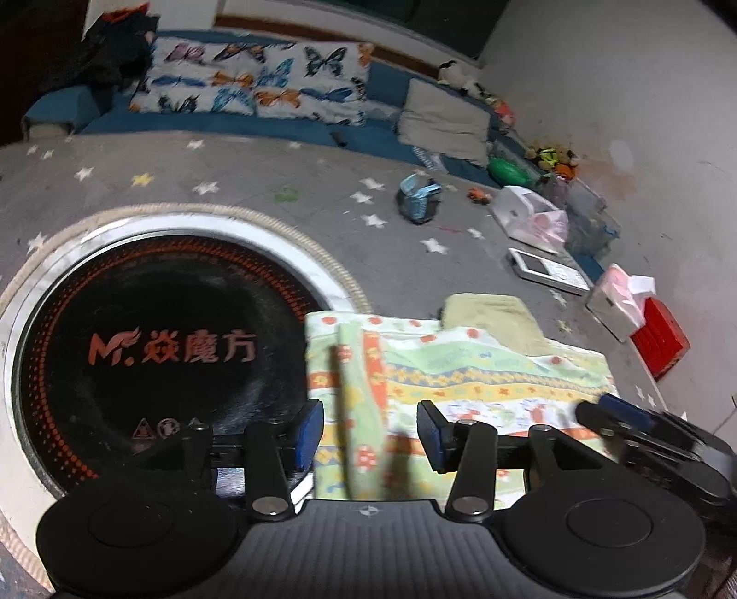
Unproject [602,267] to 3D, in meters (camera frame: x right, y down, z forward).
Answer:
(1.256, -0.312, 1.531)

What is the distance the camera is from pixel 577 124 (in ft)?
5.05

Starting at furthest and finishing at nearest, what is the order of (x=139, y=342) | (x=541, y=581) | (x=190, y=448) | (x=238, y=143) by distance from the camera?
(x=238, y=143)
(x=139, y=342)
(x=190, y=448)
(x=541, y=581)

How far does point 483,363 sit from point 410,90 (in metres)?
1.91

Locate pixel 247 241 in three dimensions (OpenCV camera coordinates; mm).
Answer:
(-102, -69, 265)

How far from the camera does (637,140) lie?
3.969 ft

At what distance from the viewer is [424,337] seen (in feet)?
0.77

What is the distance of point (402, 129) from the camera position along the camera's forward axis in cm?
166.9

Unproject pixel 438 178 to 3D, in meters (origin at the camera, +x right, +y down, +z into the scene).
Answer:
(0.110, -0.238, 0.513)

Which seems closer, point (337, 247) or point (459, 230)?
point (337, 247)

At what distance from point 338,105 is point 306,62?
0.947ft

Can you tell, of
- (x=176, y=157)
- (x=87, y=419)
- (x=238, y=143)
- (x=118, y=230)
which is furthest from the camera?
(x=238, y=143)

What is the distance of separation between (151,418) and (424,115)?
1.98 metres

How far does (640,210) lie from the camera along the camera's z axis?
4.234 ft

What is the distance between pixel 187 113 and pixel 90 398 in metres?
1.47

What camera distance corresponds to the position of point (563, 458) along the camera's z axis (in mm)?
77

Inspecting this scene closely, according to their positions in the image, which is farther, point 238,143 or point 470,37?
point 470,37

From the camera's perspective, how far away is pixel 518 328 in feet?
0.95

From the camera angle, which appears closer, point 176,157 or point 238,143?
point 176,157

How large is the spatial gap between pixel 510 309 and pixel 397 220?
0.515ft

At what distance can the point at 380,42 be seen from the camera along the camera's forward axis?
5.811ft

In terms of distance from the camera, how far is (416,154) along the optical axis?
1.56 metres

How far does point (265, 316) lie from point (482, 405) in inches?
6.20
